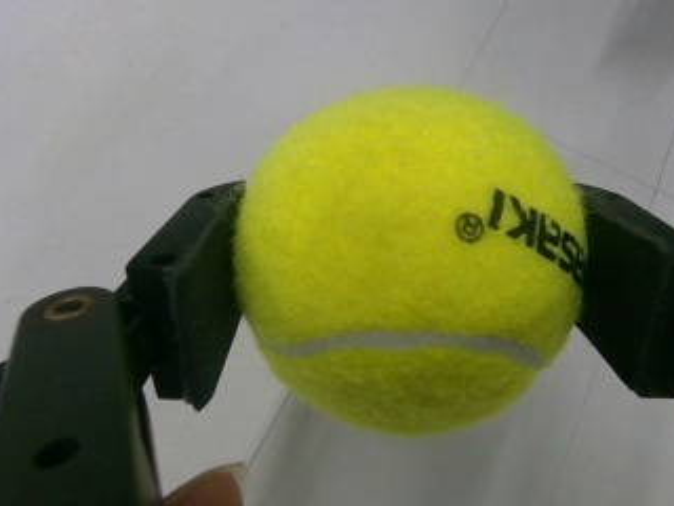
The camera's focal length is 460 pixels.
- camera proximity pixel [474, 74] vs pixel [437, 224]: Pixel [437, 224]
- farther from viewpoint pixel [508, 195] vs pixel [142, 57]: Pixel [142, 57]
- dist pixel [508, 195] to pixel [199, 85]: 6.2 inches
